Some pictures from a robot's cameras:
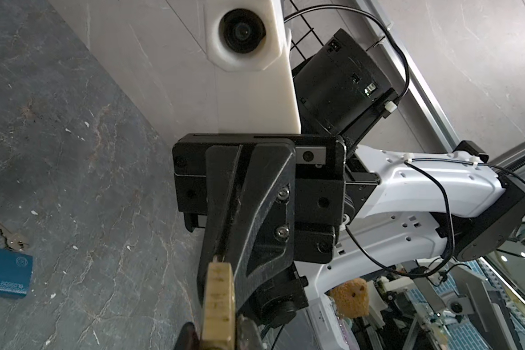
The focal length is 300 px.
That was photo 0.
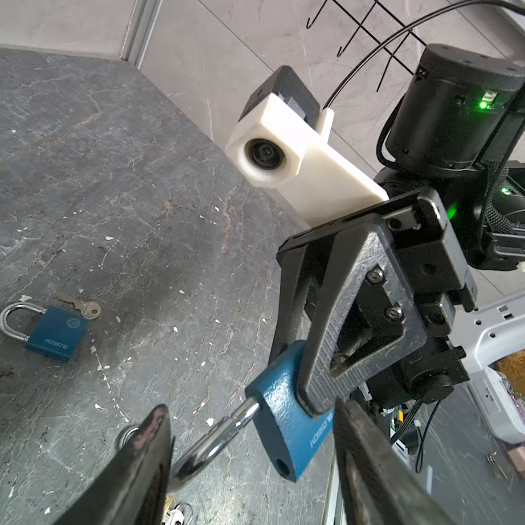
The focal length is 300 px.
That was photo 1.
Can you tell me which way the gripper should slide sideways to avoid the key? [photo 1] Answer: Right.
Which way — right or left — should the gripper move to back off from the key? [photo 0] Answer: Right.
